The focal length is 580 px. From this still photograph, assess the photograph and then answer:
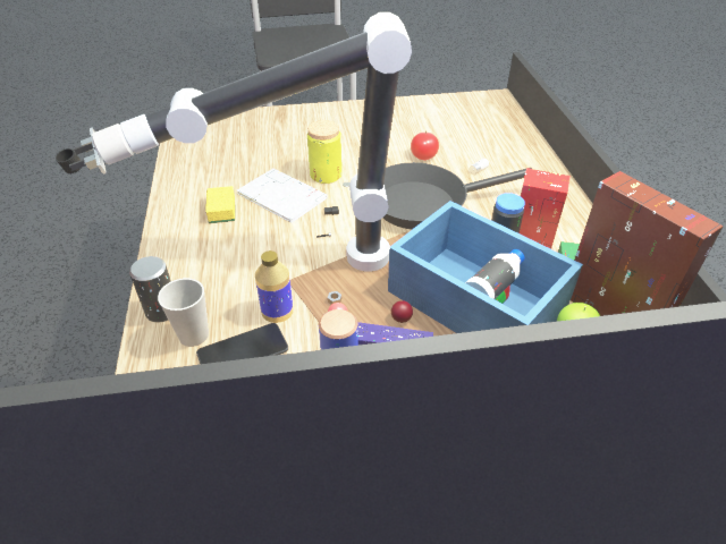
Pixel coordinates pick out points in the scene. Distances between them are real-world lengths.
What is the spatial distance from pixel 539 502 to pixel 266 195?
949mm

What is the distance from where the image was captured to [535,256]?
3.694ft

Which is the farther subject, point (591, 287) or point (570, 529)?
point (591, 287)

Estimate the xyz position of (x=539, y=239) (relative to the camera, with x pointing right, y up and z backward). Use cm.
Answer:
(39.0, 7.1, -128.3)

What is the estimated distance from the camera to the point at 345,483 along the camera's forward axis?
65.5 cm

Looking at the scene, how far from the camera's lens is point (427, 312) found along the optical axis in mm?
1142

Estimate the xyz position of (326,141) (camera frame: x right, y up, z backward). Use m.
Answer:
(-0.089, 0.315, -1.396)

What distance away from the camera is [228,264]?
1261 mm

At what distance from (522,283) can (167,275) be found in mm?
700

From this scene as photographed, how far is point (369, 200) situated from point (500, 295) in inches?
12.30

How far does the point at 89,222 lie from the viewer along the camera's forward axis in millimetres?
2410

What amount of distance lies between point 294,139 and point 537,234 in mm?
741

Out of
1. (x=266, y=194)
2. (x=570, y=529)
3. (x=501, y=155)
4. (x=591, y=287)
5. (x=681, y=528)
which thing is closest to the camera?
(x=570, y=529)

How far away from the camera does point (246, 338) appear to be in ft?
3.603

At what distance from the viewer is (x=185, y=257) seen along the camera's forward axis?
1.277m

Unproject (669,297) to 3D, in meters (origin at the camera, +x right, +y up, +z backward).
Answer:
(0.518, -0.043, -0.981)

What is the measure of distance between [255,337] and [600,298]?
0.661 metres

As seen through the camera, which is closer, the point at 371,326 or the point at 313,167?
the point at 371,326

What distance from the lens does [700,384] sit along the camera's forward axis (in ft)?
2.052

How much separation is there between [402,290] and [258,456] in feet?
2.035

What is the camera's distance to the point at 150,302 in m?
1.093

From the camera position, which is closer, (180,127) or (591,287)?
(180,127)

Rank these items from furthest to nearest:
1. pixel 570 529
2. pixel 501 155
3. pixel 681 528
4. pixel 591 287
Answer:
pixel 501 155 > pixel 591 287 > pixel 681 528 > pixel 570 529
